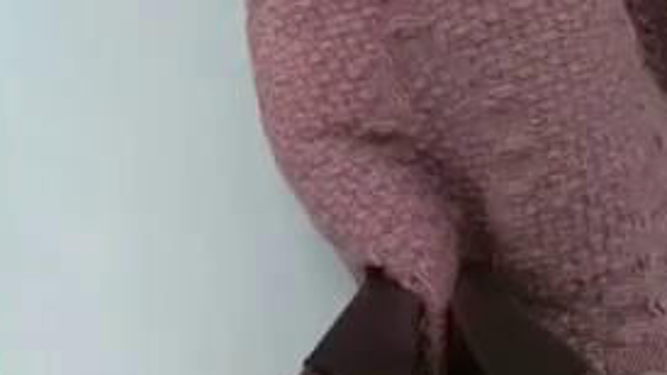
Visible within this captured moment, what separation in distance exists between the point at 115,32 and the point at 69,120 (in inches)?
0.80

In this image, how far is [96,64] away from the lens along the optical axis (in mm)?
160

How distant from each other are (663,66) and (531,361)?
6.5 cm

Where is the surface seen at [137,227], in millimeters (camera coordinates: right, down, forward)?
(-38, 8, 152)

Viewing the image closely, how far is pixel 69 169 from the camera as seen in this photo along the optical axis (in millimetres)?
159

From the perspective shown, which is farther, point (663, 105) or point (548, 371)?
point (663, 105)

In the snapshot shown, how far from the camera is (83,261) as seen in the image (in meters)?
0.155

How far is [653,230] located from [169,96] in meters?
0.092

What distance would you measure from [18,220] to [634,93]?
0.400 feet

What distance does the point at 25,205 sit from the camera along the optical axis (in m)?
0.163

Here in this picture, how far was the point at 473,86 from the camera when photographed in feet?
0.324

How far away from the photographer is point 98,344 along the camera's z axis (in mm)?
151

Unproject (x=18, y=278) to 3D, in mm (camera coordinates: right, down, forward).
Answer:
(-64, 18, 161)

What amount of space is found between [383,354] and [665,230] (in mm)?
45

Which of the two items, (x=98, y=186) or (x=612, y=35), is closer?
(x=612, y=35)

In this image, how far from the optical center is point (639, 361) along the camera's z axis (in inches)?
3.98

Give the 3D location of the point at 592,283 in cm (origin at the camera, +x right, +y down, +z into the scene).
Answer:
(3.3, 1.2, 10.1)

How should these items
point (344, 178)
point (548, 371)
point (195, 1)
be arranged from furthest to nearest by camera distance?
1. point (195, 1)
2. point (344, 178)
3. point (548, 371)

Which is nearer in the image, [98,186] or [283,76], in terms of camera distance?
[283,76]

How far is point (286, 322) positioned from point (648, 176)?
0.066m

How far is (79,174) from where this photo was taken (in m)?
0.158

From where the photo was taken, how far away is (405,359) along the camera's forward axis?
0.252ft

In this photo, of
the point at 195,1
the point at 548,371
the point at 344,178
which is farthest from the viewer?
the point at 195,1
